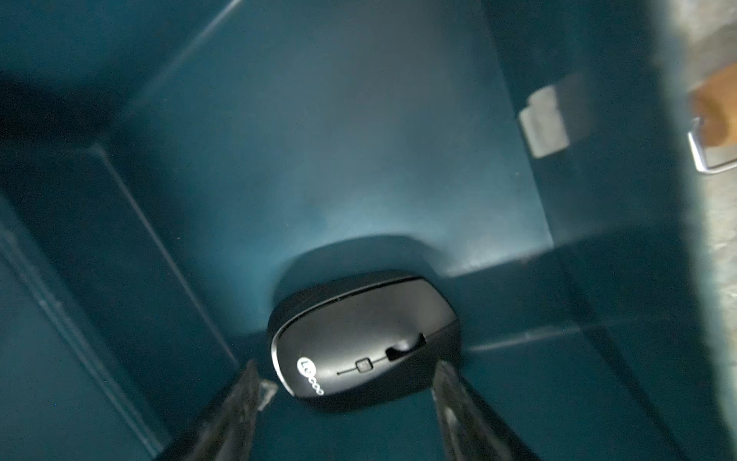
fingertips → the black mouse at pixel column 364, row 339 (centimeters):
2.6
